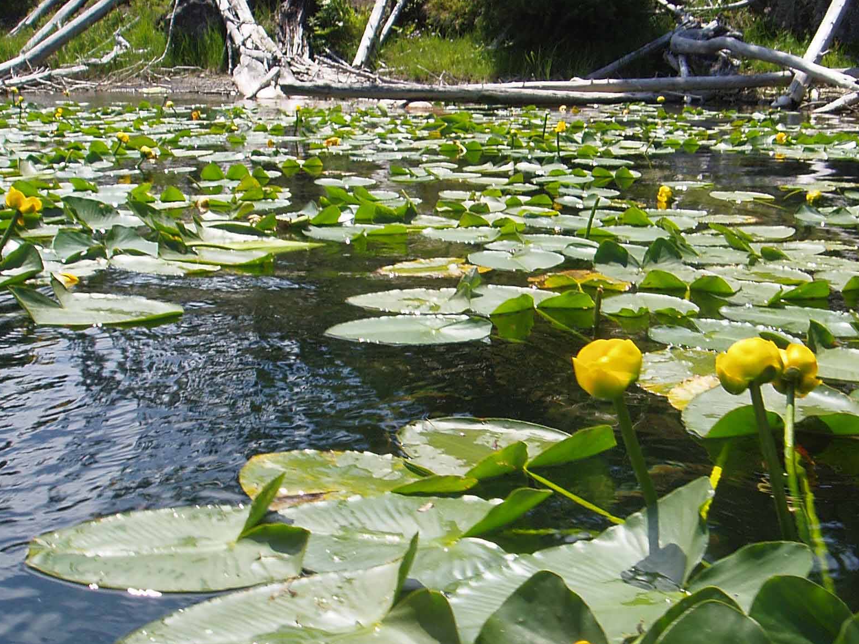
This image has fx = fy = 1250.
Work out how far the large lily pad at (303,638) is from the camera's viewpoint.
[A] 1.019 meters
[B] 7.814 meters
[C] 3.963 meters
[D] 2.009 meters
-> [A] 1.019 meters
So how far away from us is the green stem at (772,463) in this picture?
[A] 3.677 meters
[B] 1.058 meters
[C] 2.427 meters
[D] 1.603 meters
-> [B] 1.058 meters
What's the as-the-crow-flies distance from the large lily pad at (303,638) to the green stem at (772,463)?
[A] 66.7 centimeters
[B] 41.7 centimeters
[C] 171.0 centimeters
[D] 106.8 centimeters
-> [B] 41.7 centimeters
